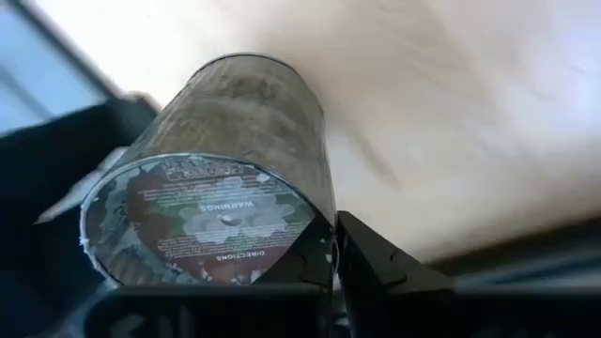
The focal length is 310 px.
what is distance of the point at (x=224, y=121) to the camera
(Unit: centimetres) That's 9.8cm.
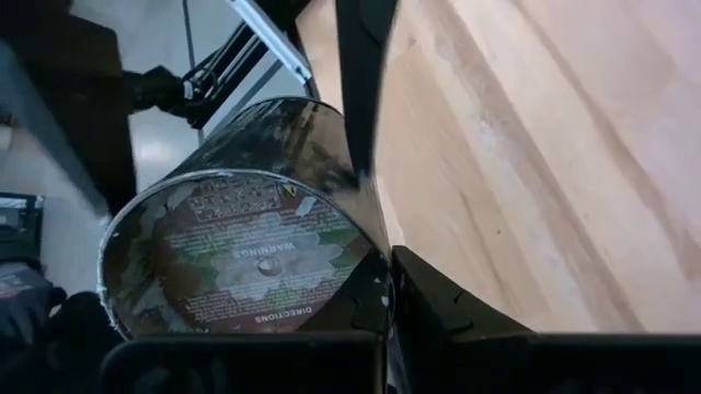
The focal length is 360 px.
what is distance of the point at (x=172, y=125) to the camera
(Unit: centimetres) That's 287.9cm.
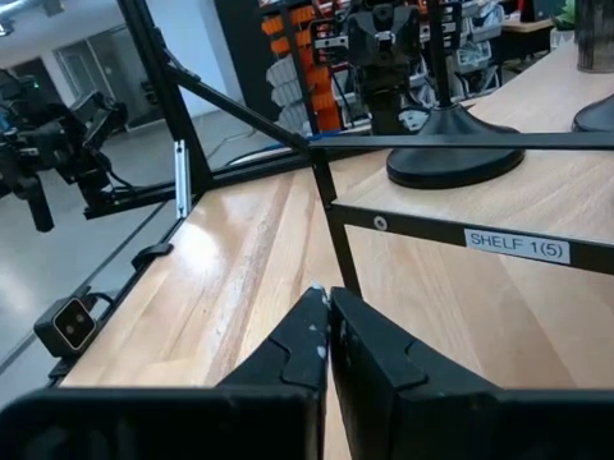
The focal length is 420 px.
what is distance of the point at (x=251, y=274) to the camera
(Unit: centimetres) That's 47.5cm.
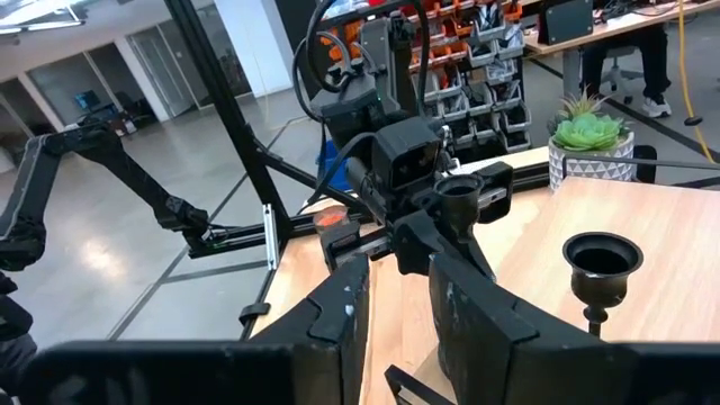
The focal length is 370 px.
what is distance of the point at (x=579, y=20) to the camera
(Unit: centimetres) That's 201.8cm.
